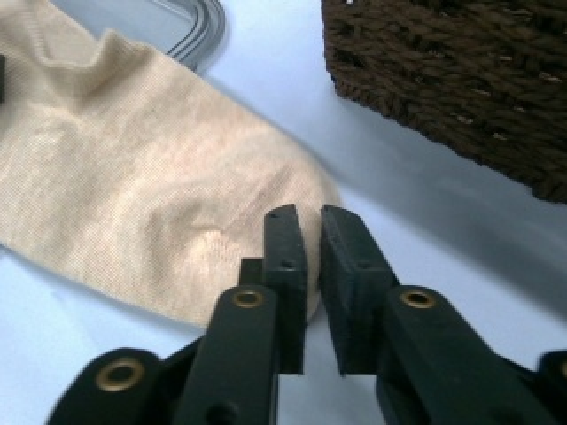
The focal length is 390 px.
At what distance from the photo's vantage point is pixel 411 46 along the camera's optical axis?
0.11 m

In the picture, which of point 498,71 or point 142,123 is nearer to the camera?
point 498,71

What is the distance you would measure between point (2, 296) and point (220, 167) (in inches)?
3.42

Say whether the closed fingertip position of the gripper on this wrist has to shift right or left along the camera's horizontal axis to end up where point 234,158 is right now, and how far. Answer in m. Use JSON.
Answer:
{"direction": "left", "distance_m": 0.021}

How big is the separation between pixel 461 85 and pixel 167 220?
0.09 metres

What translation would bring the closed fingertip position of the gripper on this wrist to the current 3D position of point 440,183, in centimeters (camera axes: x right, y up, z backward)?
(4.5, 1.6, -1.6)

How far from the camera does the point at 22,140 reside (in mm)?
126

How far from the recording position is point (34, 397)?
111mm

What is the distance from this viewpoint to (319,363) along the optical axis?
10.7 cm

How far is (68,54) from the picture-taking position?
0.16 metres

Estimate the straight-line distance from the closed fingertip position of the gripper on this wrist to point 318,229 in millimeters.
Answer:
15

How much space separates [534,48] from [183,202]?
96 millimetres

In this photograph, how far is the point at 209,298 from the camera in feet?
0.32

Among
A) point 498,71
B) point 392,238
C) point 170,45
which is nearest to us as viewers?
point 498,71

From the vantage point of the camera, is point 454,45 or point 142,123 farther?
point 142,123

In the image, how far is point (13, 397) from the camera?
111 millimetres

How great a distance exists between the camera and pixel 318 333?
0.325 feet

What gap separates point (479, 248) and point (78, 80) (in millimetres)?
142

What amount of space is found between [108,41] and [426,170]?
4.56 inches

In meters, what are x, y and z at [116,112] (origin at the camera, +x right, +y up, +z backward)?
(-0.057, 0.034, -0.130)

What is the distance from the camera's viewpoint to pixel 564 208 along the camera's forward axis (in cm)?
11.9

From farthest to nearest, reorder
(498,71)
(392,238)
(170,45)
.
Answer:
1. (170,45)
2. (392,238)
3. (498,71)

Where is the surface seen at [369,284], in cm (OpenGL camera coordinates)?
(1.5, -1.3, -6.8)

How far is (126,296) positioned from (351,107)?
102 mm

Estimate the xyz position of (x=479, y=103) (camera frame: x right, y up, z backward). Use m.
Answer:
(0.056, 0.031, -0.111)

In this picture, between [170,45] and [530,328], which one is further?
[170,45]

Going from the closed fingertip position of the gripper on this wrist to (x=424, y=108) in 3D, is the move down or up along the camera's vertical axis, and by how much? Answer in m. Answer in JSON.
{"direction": "up", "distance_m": 0.040}
